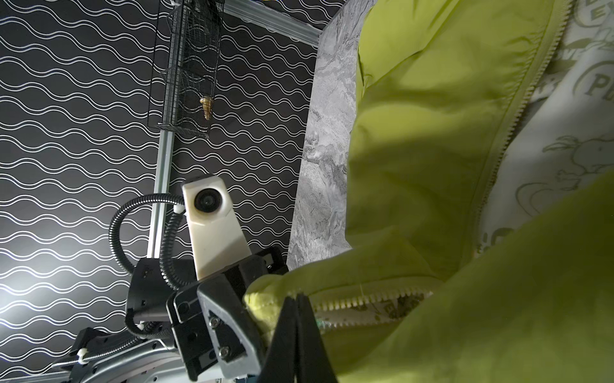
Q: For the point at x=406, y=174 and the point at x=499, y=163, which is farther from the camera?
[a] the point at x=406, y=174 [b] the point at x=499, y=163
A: a
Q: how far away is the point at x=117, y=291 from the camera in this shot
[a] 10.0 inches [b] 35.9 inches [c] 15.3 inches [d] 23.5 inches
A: d
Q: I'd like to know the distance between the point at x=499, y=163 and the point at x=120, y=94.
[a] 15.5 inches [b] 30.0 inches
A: b
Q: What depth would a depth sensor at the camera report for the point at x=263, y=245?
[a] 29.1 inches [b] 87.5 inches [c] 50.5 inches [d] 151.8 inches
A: a
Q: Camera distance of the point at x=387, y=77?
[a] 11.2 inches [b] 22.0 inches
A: a
